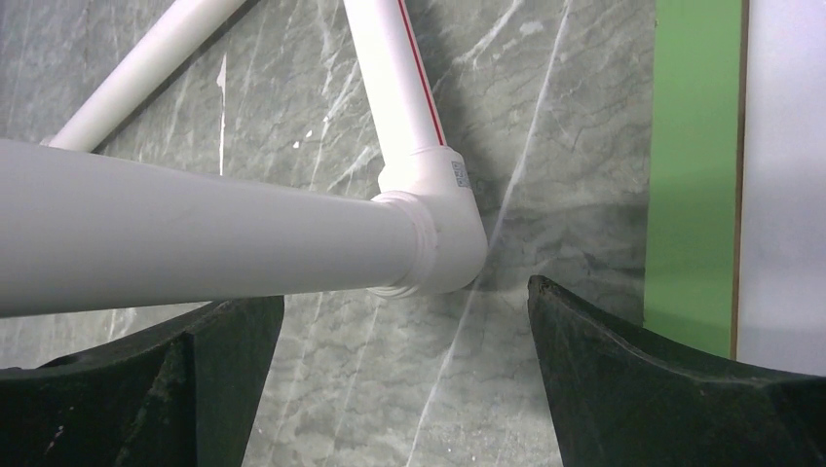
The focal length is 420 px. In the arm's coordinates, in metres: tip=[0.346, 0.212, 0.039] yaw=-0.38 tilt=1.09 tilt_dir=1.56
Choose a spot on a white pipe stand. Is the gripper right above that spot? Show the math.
White pipe stand: pixel (429, 233)
Going straight down, the gripper lands at: (404, 284)
Gap right in the picture ≈ 0.016 m
Gap up in the picture ≈ 0.016 m
Picture right, in the arm's axes = (cos(yaw), sin(yaw)) = (cos(-0.38), sin(-0.38)) = (0.929, -0.371)
Picture up, in the arm's axes = (-sin(yaw), cos(yaw)) = (0.371, 0.929)
Move = gap right × picture right + gap up × picture up = 0.016 × (0.929, -0.371) + 0.016 × (0.371, 0.929) = (0.021, 0.009) m
Target = tip + move = (0.346, 0.212) + (0.021, 0.009) = (0.367, 0.221) m
Length of the move = √(0.021² + 0.009²) = 0.023 m
Lined up (within 0.02 m)? 0.023 ≥ 0.02, so no
